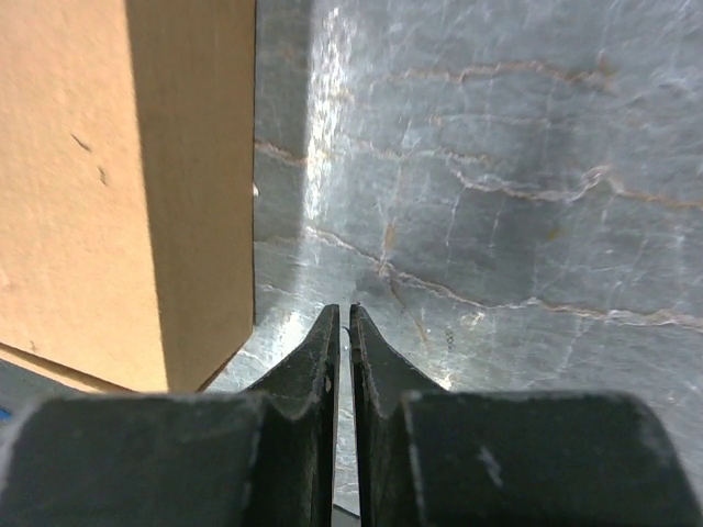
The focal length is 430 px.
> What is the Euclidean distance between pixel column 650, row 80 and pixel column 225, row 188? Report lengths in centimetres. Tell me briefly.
Roughly 12.0 centimeters in a straight line.
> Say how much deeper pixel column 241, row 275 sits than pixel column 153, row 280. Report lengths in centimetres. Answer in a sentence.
It's 4.5 centimeters deeper.
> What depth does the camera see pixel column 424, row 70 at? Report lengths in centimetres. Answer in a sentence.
I'd say 12.0 centimeters.
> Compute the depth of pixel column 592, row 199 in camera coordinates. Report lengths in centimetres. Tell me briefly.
12.0 centimeters, roughly.
